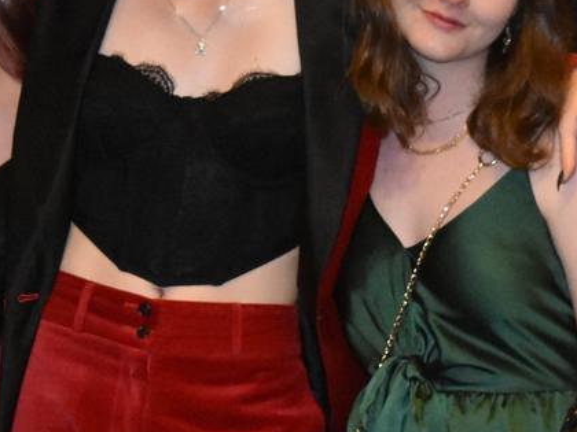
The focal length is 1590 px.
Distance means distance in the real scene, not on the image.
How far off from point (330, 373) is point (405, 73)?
49 cm

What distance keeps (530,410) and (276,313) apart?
17.4 inches

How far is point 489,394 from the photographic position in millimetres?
2208

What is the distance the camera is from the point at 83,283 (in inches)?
96.3

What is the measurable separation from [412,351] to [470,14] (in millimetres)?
482

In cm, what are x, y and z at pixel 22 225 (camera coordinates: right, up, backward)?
(-42, -2, -247)

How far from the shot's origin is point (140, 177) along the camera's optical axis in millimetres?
2457

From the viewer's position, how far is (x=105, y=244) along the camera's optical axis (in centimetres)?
248

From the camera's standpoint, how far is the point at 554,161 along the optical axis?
217 cm

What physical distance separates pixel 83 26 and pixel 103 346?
0.52 m

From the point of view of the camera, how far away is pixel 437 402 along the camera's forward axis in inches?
87.3

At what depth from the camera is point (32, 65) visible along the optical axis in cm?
254

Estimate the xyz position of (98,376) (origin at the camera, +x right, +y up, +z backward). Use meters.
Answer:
(-0.29, -0.24, -2.39)

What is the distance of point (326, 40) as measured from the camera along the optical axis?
2.44 meters

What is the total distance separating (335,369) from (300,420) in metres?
0.10

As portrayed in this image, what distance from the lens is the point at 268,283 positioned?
8.03 ft

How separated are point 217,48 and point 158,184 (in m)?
0.24

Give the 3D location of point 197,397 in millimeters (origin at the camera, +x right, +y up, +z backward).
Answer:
(-135, -268, -2349)
